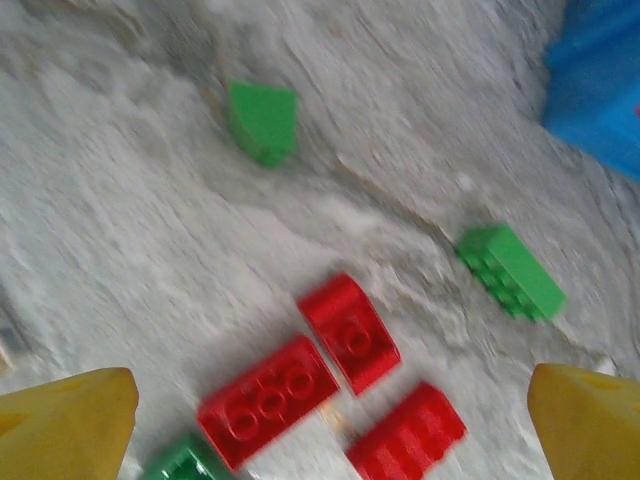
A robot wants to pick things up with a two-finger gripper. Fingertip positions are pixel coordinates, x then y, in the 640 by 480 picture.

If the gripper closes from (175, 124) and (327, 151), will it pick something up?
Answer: Yes

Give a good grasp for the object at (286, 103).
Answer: [[200, 105], [306, 159]]

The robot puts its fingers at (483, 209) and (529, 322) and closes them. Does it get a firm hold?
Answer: Yes

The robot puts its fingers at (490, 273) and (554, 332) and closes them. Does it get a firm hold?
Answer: No

